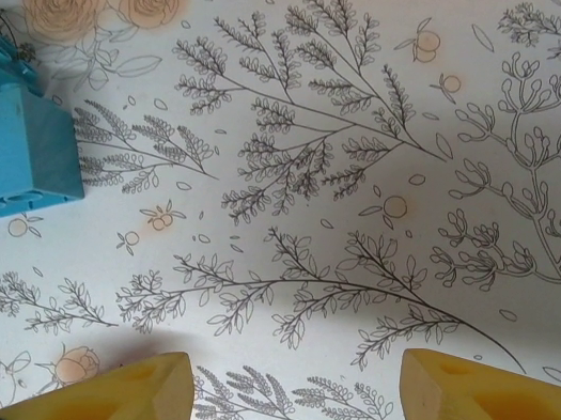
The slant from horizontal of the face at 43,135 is 89 degrees.
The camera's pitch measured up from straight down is 9 degrees.
